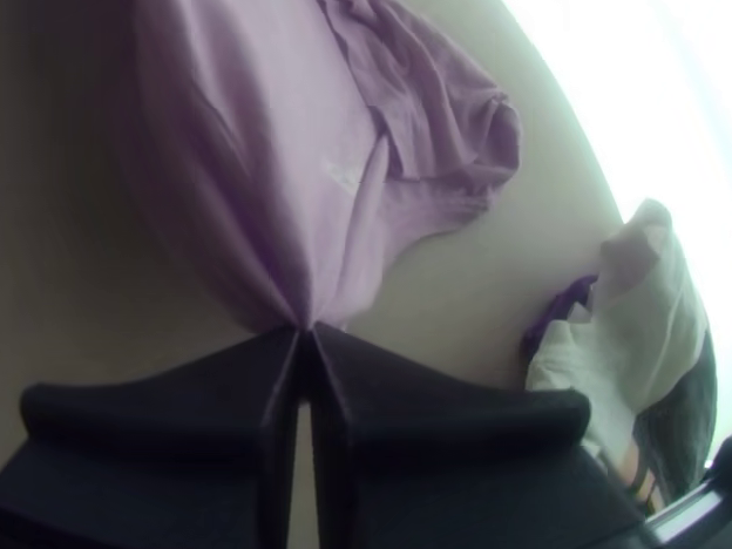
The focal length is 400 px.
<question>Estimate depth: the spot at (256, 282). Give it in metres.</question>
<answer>0.117 m</answer>
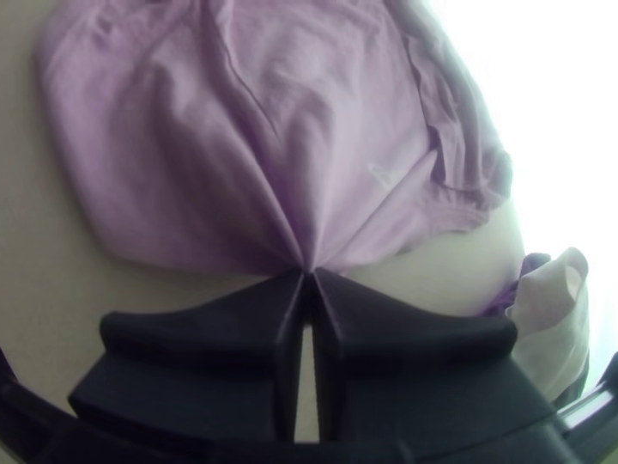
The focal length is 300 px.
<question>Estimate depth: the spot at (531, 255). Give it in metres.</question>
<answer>0.296 m</answer>
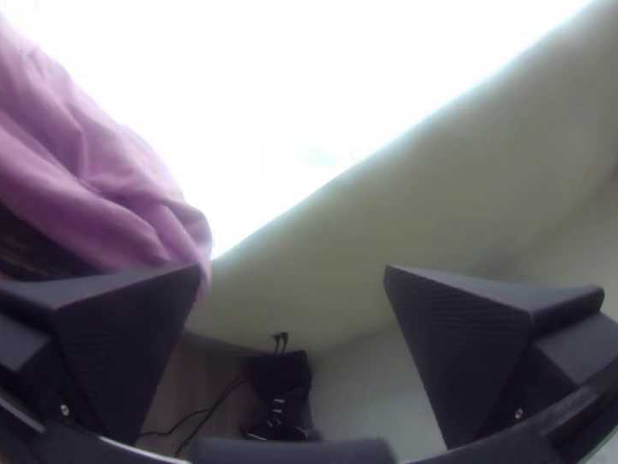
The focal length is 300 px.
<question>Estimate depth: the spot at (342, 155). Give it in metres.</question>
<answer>0.521 m</answer>
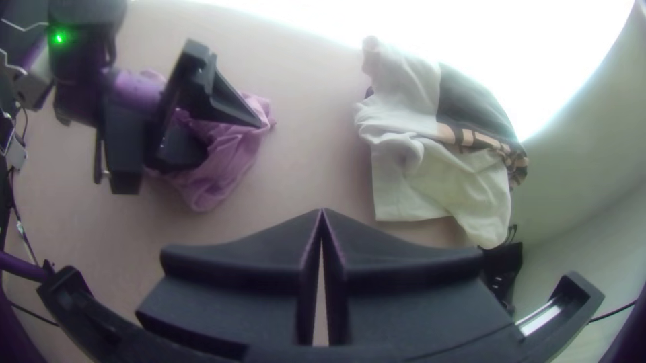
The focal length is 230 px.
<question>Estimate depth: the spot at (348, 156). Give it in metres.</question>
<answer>0.336 m</answer>
